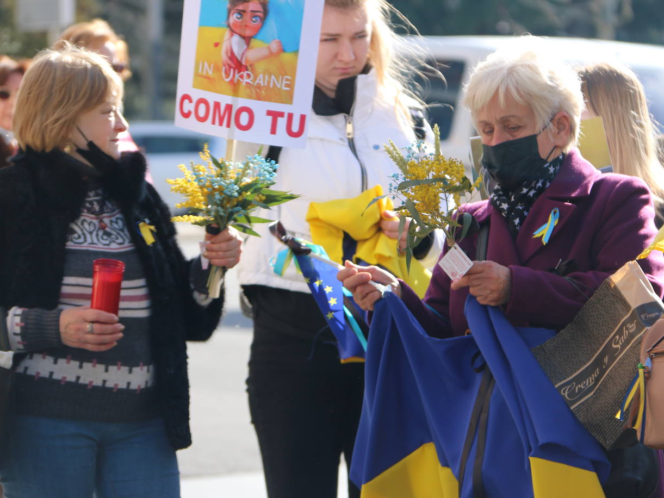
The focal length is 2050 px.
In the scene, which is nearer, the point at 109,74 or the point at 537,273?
the point at 537,273

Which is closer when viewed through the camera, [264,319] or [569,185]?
[569,185]

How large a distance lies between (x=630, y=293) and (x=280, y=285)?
2.13 m

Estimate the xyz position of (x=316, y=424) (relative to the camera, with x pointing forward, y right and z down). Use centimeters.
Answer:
(680, -5, 58)

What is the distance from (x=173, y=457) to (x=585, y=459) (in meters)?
1.68

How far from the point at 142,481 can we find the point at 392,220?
4.40 feet

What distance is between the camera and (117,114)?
20.5 ft

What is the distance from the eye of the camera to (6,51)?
4476 cm

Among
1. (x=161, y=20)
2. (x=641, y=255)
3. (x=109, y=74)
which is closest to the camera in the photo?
(x=641, y=255)

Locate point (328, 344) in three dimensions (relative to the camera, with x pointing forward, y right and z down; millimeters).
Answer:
(6871, -13, 322)

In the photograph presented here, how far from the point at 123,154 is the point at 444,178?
1350 mm

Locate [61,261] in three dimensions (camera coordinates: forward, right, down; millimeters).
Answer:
(5822, -768, 35)

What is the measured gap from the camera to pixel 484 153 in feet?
18.1

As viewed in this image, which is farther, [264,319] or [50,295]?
[264,319]

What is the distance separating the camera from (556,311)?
5.13 metres

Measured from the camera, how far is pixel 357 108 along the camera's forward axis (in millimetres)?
7153

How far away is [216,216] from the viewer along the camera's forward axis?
19.4ft

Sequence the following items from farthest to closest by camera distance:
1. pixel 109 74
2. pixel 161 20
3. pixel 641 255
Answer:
pixel 161 20
pixel 109 74
pixel 641 255

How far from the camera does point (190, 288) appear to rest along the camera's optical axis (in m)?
6.46

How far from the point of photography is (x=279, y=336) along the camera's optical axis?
6910mm

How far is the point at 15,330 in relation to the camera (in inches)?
224

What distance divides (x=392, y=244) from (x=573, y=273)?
164 cm

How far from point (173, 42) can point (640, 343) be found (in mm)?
57243
